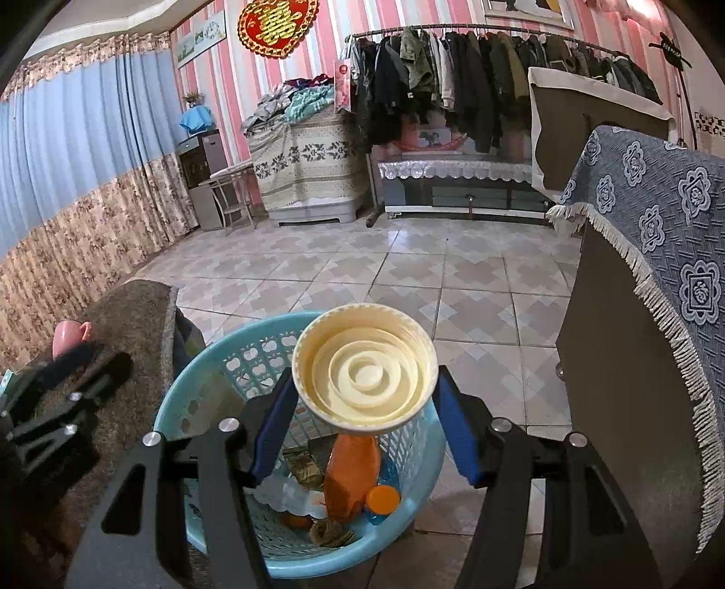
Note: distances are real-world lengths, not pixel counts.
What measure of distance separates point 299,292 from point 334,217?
88.0 centimetres

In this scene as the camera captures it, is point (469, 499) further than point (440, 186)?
No

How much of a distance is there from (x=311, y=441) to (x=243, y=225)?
8.163 ft

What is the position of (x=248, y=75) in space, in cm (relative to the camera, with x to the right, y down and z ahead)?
(-106.7, -203.0, 178.5)

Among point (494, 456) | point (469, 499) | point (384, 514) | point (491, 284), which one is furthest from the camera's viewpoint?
point (491, 284)

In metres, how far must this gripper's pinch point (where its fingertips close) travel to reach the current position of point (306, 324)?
0.174

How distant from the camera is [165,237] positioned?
233.3cm

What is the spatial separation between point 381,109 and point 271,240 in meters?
1.179

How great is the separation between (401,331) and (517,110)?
1779 mm

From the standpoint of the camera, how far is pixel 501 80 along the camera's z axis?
1.027 metres

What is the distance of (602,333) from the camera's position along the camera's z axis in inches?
16.66

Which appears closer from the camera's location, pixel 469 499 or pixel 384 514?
pixel 384 514

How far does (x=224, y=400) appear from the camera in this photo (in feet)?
0.872

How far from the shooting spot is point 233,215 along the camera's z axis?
2.511 meters

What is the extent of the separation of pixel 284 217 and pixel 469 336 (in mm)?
1693

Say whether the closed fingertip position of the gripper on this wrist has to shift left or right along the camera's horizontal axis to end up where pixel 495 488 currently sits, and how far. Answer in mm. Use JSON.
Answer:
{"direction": "right", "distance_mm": 30}

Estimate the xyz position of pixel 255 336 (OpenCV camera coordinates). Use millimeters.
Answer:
(-118, 42, 285)

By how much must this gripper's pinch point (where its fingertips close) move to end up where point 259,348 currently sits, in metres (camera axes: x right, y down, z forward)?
(-0.117, 0.020, 0.161)

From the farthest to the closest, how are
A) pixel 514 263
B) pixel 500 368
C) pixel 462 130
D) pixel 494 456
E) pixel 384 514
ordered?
pixel 462 130, pixel 514 263, pixel 500 368, pixel 384 514, pixel 494 456

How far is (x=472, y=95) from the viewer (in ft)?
3.757

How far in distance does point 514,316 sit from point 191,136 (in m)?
2.976

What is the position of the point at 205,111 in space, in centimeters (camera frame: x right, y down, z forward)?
(-160.4, -186.9, 200.0)

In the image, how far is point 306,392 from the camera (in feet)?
0.345

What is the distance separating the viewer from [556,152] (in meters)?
1.044

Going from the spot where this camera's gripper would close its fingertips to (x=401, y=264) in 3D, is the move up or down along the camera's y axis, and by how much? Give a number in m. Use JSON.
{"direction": "up", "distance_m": 0.198}

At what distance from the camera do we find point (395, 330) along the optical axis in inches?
5.26

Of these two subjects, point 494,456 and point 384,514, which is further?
point 384,514
